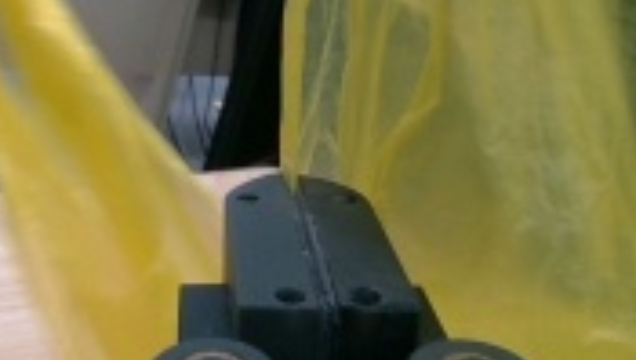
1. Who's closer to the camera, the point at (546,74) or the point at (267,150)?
point at (546,74)
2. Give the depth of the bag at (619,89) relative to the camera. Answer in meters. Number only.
0.140
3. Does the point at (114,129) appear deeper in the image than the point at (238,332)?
Yes
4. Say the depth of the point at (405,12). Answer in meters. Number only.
0.139
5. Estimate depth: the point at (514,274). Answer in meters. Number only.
0.140
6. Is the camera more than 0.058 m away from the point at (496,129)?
Yes
